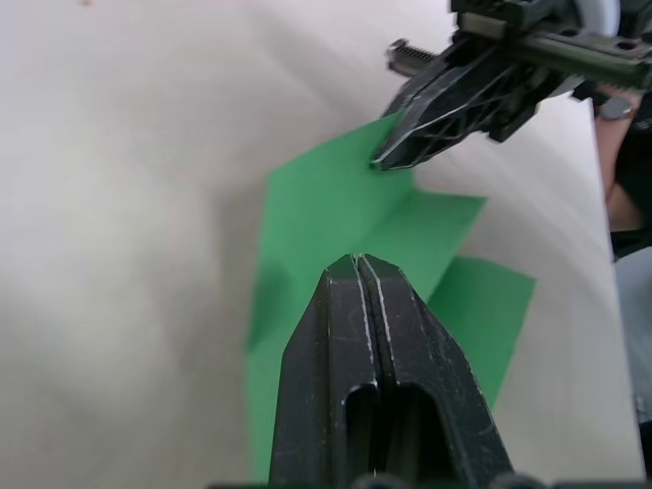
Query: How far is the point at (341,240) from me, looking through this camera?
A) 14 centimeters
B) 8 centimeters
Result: A) 14 centimeters
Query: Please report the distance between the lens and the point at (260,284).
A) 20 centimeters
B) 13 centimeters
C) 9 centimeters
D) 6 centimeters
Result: B) 13 centimeters
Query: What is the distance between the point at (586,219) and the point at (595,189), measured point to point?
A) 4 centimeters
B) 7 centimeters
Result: B) 7 centimeters
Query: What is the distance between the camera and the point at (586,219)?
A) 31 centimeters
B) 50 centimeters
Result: A) 31 centimeters
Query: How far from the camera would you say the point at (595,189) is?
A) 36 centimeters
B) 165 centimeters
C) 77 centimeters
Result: A) 36 centimeters
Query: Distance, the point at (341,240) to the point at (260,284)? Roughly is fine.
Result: 3 centimeters
